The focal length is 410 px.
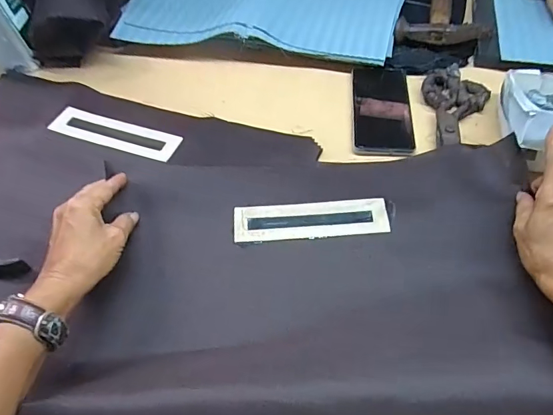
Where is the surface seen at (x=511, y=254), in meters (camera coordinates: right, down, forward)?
(0.216, 0.043, 0.359)

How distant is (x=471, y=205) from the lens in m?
0.403

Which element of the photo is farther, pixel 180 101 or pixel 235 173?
pixel 180 101

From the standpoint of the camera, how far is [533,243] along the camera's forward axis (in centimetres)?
33.9

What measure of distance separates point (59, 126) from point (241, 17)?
277 millimetres

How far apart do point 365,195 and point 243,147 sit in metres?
0.156

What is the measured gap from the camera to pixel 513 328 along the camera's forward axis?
315mm

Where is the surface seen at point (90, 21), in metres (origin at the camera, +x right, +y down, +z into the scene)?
(-0.233, -0.234, 0.544)

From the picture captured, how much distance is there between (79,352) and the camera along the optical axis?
1.156ft

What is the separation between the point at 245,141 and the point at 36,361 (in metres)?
0.306

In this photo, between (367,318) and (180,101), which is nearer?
(367,318)

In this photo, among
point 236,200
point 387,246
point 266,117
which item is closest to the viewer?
point 387,246

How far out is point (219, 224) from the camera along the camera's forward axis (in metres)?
0.422

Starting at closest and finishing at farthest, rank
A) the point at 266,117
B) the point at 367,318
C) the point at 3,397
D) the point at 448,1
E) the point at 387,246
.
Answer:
the point at 3,397 < the point at 367,318 < the point at 387,246 < the point at 266,117 < the point at 448,1

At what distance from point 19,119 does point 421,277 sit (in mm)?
494

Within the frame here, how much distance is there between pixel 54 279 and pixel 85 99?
0.301 m

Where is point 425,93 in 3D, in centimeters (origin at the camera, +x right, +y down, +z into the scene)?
(19.1, -14.4, 51.7)

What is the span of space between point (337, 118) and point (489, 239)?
23.5 cm

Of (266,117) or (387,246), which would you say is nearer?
(387,246)

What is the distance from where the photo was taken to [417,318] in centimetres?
34.8

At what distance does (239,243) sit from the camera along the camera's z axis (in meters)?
0.410

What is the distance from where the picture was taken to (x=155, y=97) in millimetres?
558

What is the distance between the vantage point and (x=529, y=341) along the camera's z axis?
304 mm
